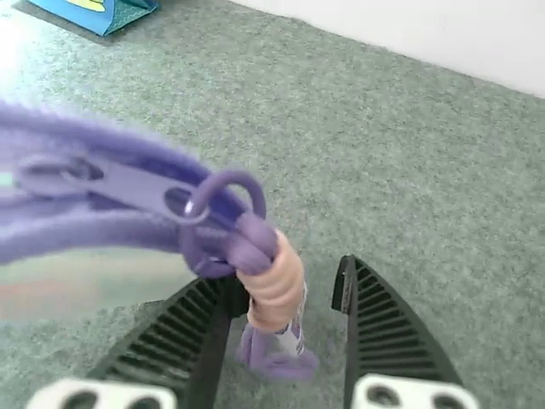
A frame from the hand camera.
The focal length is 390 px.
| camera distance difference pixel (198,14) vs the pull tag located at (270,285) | 12.9in |
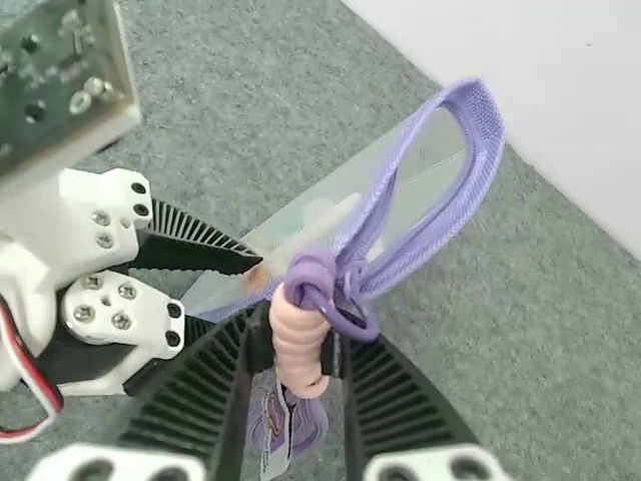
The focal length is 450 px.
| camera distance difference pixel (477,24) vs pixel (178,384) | 13.5in |
